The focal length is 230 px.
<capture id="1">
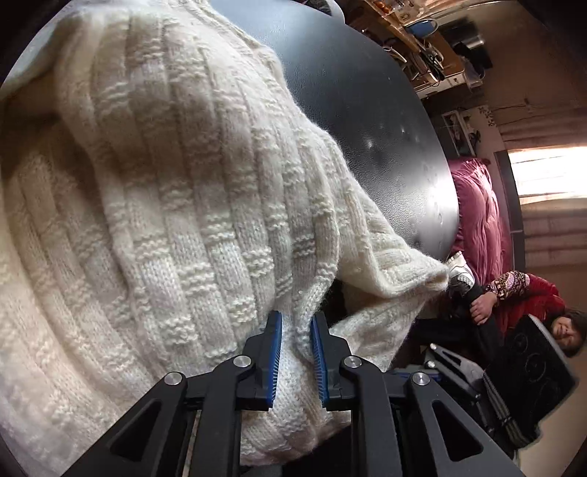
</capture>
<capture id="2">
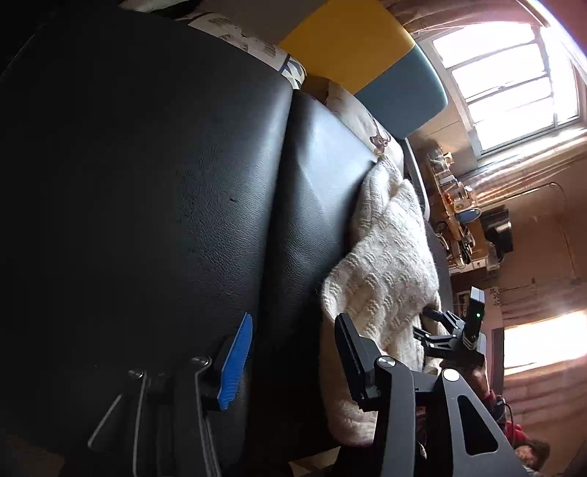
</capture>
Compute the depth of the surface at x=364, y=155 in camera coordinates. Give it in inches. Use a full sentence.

The distance from the camera to the surface at x=364, y=155 comes out to 16 inches.

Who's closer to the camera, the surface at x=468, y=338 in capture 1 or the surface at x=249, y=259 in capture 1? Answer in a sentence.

Of the surface at x=468, y=338 in capture 1 and the surface at x=249, y=259 in capture 1, nearest the camera position is the surface at x=249, y=259 in capture 1.

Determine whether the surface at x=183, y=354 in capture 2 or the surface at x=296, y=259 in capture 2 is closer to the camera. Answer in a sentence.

Of the two, the surface at x=183, y=354 in capture 2 and the surface at x=296, y=259 in capture 2, the one nearest the camera is the surface at x=183, y=354 in capture 2.

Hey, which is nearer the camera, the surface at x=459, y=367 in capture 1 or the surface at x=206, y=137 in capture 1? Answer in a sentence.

Of the two, the surface at x=459, y=367 in capture 1 and the surface at x=206, y=137 in capture 1, the one nearest the camera is the surface at x=206, y=137 in capture 1.

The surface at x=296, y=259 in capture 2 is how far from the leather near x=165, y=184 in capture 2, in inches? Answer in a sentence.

Measured point to point, the leather near x=165, y=184 in capture 2 and the surface at x=296, y=259 in capture 2 are 6 inches apart.

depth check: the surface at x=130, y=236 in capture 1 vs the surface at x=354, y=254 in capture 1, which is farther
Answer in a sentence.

Of the surface at x=130, y=236 in capture 1 and the surface at x=354, y=254 in capture 1, the one farther from the camera is the surface at x=354, y=254 in capture 1.

